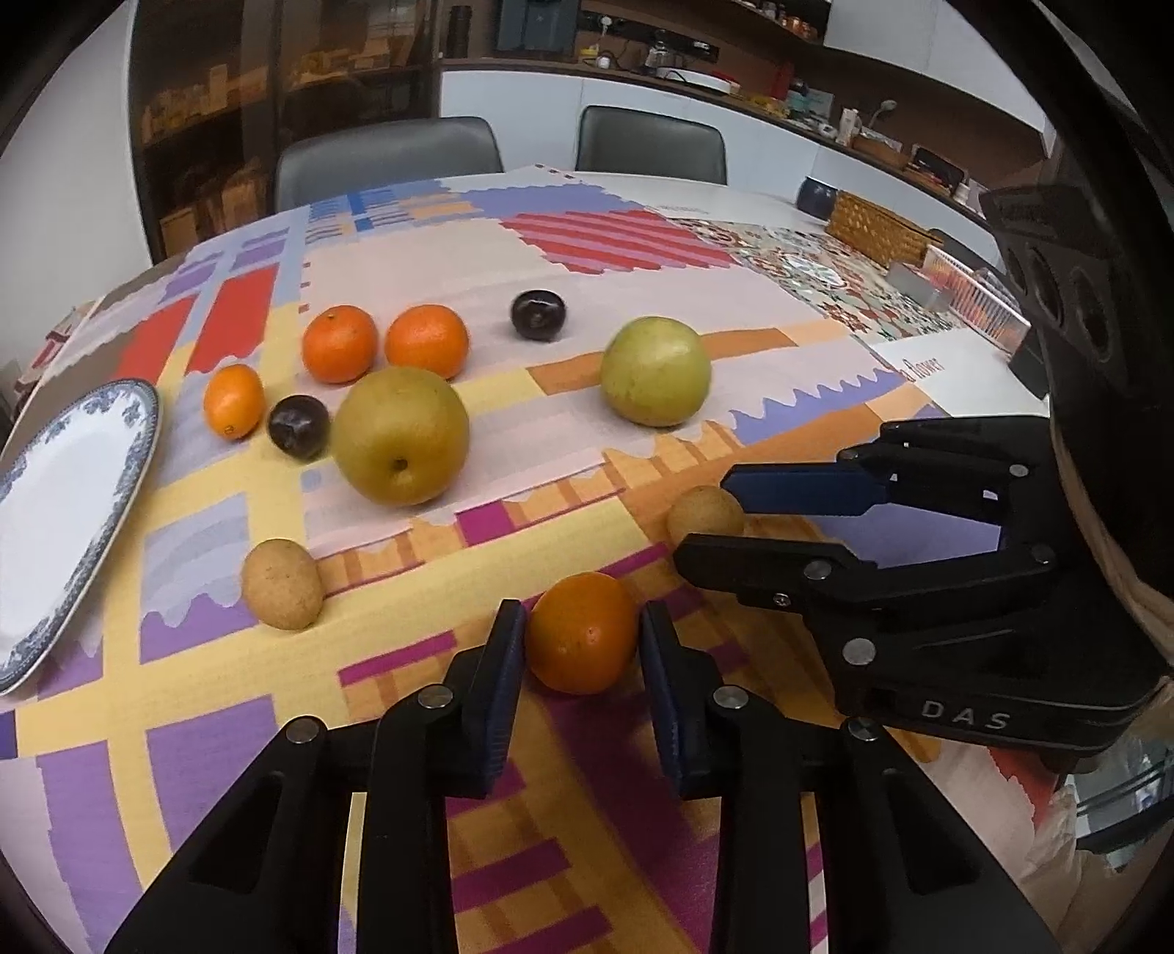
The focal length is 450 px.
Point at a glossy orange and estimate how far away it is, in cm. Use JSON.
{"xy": [582, 633], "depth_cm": 10.5}
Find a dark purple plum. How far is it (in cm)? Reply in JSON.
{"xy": [298, 426], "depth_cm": 14.9}
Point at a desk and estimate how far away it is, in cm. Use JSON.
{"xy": [661, 243], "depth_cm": 37.7}
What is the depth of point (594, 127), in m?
0.700
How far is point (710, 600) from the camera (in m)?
0.146
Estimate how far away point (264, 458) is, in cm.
16.1
